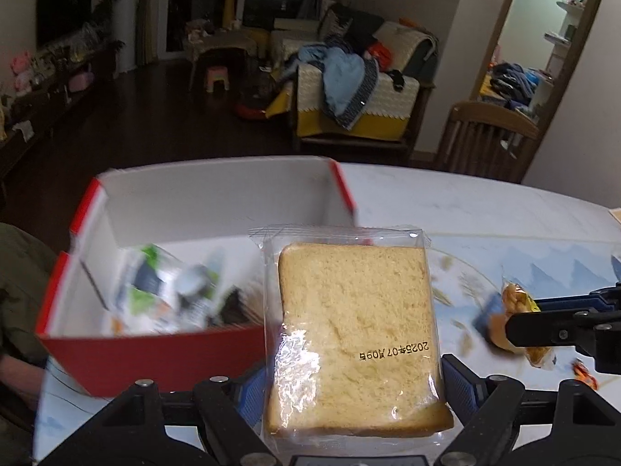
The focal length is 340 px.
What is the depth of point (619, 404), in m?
0.352
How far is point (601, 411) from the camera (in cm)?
6.9
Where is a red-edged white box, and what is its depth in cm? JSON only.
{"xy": [201, 206], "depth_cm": 36.7}
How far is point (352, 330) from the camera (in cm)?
14.6
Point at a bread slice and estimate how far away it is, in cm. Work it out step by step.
Location: (358, 350)
Edge pixels: (282, 338), (437, 341)
Apparent size = sqrt((437 - 282)^2 + (341 - 338)^2) = 155 px
True size ≈ 6.7 cm
Distance = focal length * true size / apparent size = 340 * 6.7 / 155 = 14.7 cm
